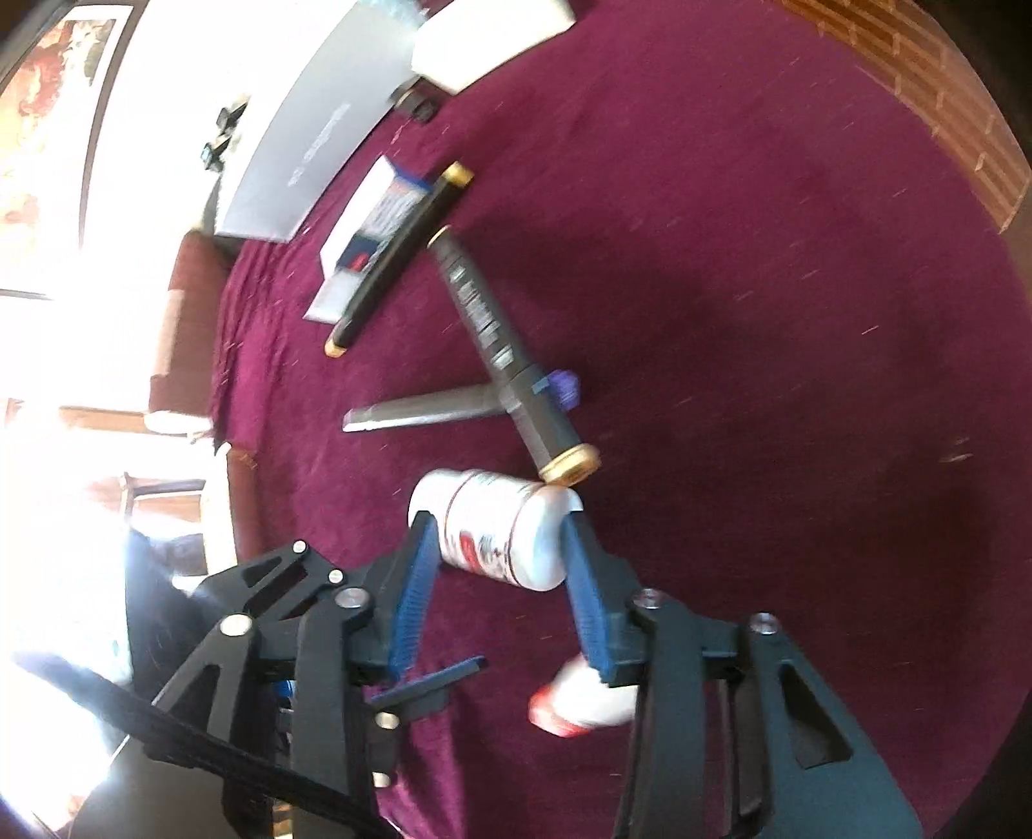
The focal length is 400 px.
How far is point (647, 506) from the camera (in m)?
0.131
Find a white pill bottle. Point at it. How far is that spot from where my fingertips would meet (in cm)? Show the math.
Where the fingertips would meet: pixel (505, 537), depth ≈ 12.9 cm
White pill bottle: pixel (496, 523), depth ≈ 12.2 cm
Ahead = object depth − fingertip depth = 12.2 − 12.9 = -0.7 cm
Right of the fingertips ≈ -0.3 cm
Down from the fingertips ≈ -0.7 cm
Total distance = √(ahead² + right² + down²) = √((-0.7)² + (-0.3)² + (-0.7)²) = 1.0 cm
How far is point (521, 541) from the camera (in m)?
0.116
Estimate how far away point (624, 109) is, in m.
0.136
